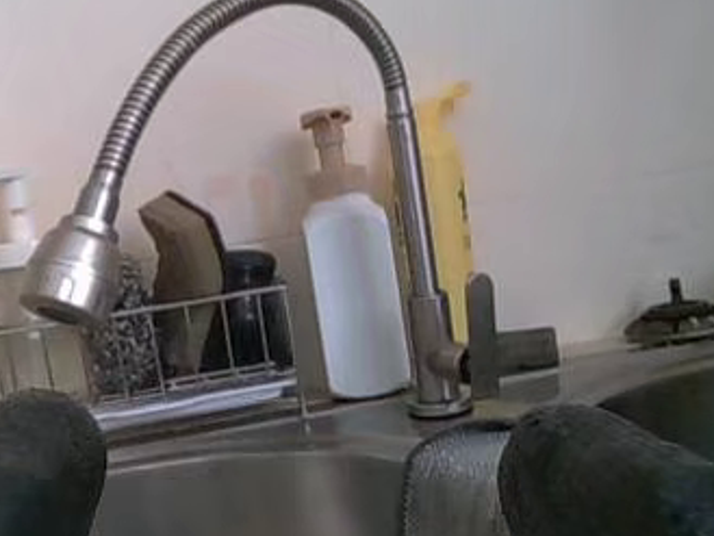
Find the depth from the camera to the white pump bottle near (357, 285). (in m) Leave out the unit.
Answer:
0.581
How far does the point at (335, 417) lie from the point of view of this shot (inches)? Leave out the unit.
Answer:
21.9
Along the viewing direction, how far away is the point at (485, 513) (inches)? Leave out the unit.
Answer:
16.2
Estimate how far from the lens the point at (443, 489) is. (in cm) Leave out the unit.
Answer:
44.2
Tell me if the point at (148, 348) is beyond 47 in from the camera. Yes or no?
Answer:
No
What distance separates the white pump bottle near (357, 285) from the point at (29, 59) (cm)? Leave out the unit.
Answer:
25.8
